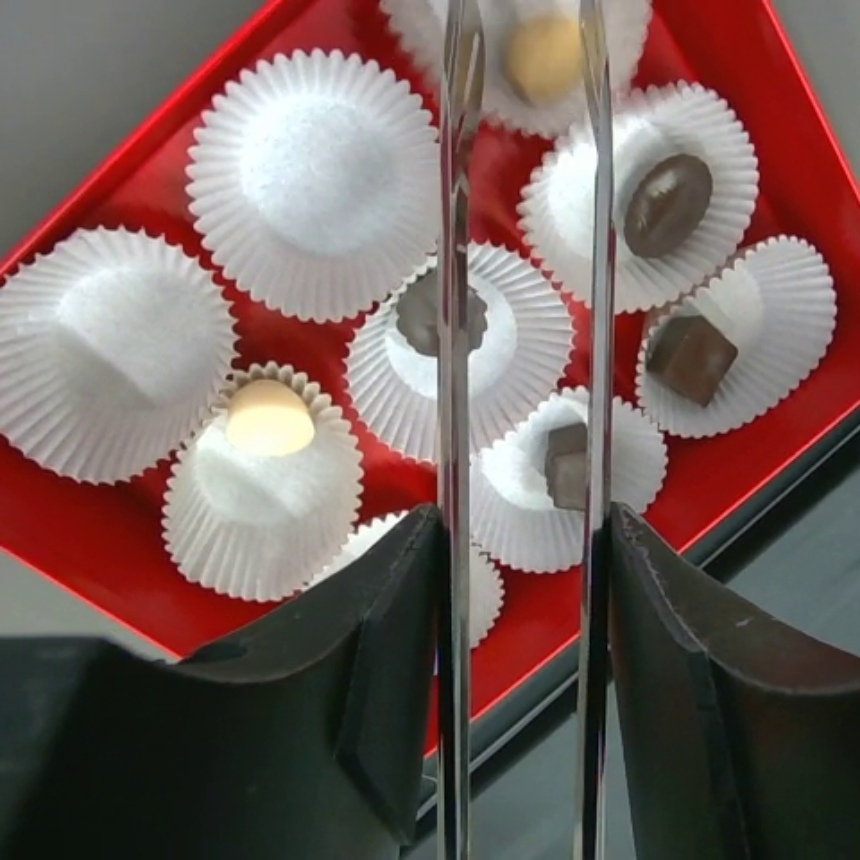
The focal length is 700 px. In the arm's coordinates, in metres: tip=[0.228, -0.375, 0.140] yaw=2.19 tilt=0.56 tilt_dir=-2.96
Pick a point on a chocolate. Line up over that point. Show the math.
Chocolate: pixel (670, 201)
Spot straight below the gripper: (447, 380)
Error right in the picture ~ 0.078 m
Error up in the picture ~ 0.059 m
Picture right, in the arm's axes = (cos(yaw), sin(yaw)) = (cos(2.19), sin(2.19)) = (-0.580, 0.814)
Picture up, in the arm's axes = (-sin(yaw), cos(yaw)) = (-0.814, -0.580)
Move = error right * picture right + error up * picture up = 0.078 * (-0.580, 0.814) + 0.059 * (-0.814, -0.580) = (-0.093, 0.029) m
New position = tip + move = (0.228, -0.375) + (-0.093, 0.029) = (0.135, -0.346) m
Distance to move = sqrt((-0.093)**2 + 0.029**2) = 0.097 m
Already lined up (within 0.02 m)? 0.097 >= 0.02, so no
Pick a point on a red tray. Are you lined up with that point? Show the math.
Red tray: pixel (92, 538)
Spot straight below the gripper: (447, 380)
Error right in the picture ~ -0.115 m
Error up in the picture ~ -0.034 m
Picture right, in the arm's axes = (cos(yaw), sin(yaw)) = (cos(2.19), sin(2.19)) = (-0.580, 0.814)
Picture up, in the arm's axes = (-sin(yaw), cos(yaw)) = (-0.814, -0.580)
Move = error right * picture right + error up * picture up = -0.115 * (-0.580, 0.814) + (-0.034) * (-0.814, -0.580) = (0.094, -0.074) m
New position = tip + move = (0.228, -0.375) + (0.094, -0.074) = (0.322, -0.449) m
Distance to move = sqrt(0.094**2 + (-0.074)**2) = 0.120 m
Lined up (within 0.02 m)? 0.120 >= 0.02, so no
